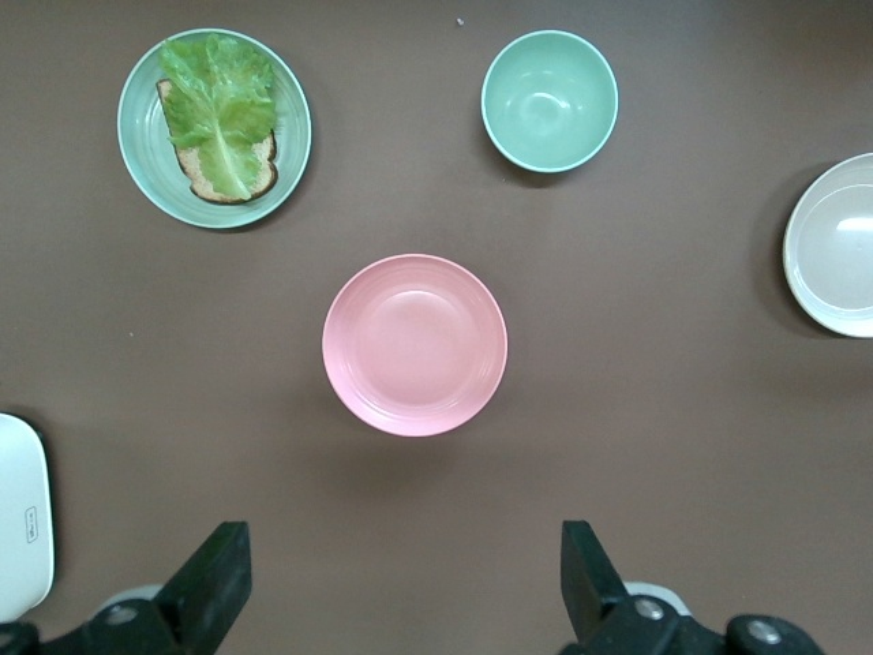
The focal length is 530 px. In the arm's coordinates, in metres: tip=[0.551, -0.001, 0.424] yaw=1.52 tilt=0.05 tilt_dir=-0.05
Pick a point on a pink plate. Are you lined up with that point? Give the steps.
Pink plate: at (413, 345)
Where the gripper would land: (431, 336)
Offset right in the picture: about -0.019 m
Offset up in the picture: about -0.011 m
Picture right, in the arm's axes = (cos(yaw), sin(yaw)) = (cos(1.52), sin(1.52)) = (0.051, 0.999)
Picture up, in the arm's axes = (-sin(yaw), cos(yaw)) = (-0.999, 0.051)
Move = offset right * picture right + offset up * picture up = -0.019 * (0.051, 0.999) + (-0.011) * (-0.999, 0.051) = (0.010, -0.020) m
Target = tip + move = (0.551, -0.001) + (0.010, -0.020) = (0.561, -0.021) m
Distance to move = sqrt(0.010^2 + (-0.020)^2) = 0.022 m
Lined up (within 0.02 m)? 0.022 >= 0.02, so no
